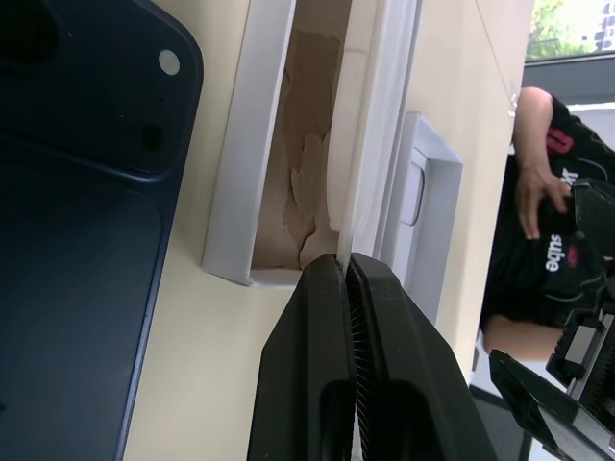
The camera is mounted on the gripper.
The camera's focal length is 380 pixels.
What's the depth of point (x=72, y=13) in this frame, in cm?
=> 8.0 centimetres
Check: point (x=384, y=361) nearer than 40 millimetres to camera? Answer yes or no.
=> no
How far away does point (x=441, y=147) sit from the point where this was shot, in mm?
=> 261 millimetres
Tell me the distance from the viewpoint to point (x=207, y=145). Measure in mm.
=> 123 millimetres
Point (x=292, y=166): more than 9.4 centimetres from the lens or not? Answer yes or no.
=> yes
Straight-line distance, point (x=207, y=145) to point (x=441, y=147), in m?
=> 0.189 metres
